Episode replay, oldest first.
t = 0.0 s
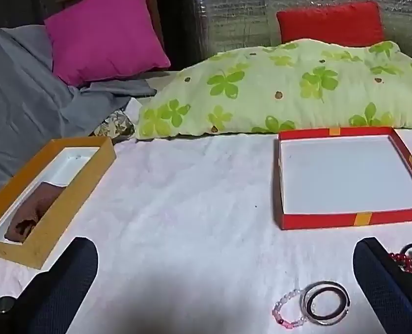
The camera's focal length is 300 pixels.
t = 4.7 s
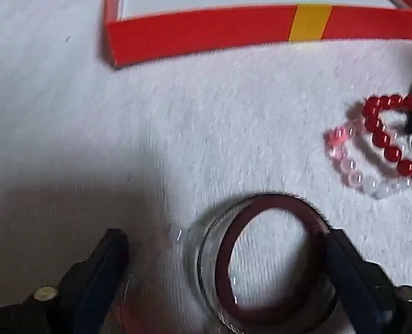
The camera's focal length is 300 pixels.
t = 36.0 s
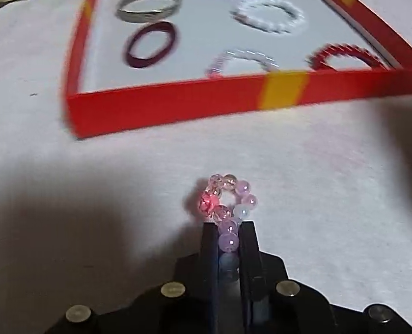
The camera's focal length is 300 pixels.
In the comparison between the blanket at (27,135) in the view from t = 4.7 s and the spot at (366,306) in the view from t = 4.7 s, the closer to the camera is the spot at (366,306) in the view from t = 4.7 s.
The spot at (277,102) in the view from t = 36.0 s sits 0.181 m from the camera.
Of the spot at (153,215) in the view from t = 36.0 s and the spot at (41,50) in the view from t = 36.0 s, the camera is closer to the spot at (153,215) in the view from t = 36.0 s.
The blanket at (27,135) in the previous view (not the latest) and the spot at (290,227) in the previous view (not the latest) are 0.147 m apart.
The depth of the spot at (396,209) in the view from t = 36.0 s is 0.145 m.
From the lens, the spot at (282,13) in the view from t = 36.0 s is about 0.263 m away.
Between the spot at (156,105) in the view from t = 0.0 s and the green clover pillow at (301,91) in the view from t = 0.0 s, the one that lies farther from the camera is the spot at (156,105) in the view from t = 0.0 s.
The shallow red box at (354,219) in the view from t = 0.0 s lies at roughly 0.410 m from the camera.
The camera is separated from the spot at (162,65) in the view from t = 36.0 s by 0.206 m.
